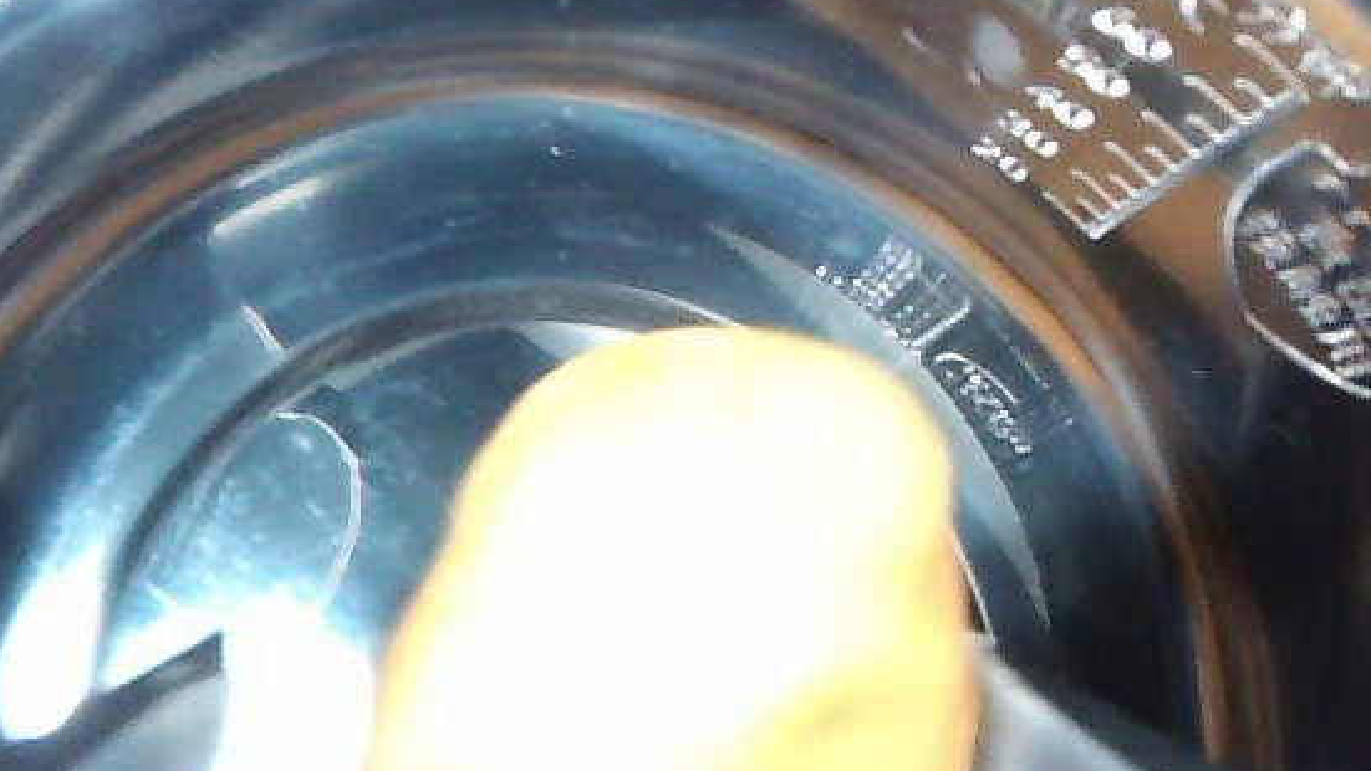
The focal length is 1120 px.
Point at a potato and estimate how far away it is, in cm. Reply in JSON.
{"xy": [675, 682], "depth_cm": 9.8}
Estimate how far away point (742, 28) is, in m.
0.122
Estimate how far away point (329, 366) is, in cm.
16.8
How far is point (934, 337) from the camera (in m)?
0.151
